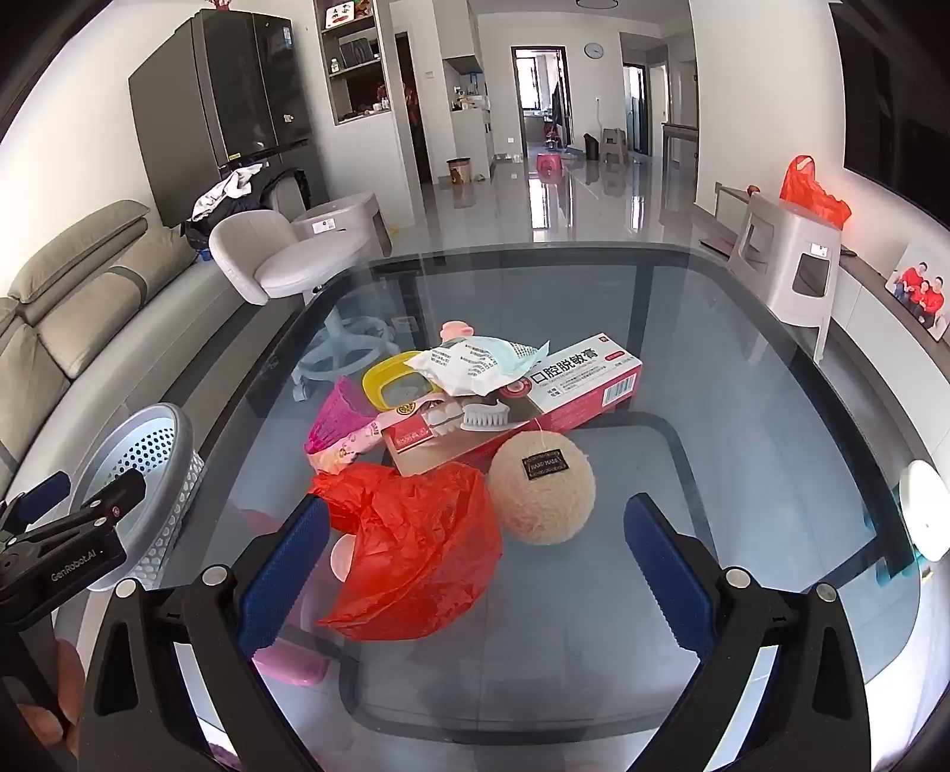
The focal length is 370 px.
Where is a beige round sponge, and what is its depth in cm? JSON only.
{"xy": [541, 489], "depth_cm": 20.2}
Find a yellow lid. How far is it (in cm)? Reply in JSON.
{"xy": [394, 386], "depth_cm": 34.1}
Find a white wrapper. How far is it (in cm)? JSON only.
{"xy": [475, 366], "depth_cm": 25.6}
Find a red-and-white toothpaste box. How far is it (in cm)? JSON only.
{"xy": [585, 380], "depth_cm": 26.7}
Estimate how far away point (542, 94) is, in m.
3.93
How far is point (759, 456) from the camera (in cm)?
25.0
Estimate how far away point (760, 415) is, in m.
0.28
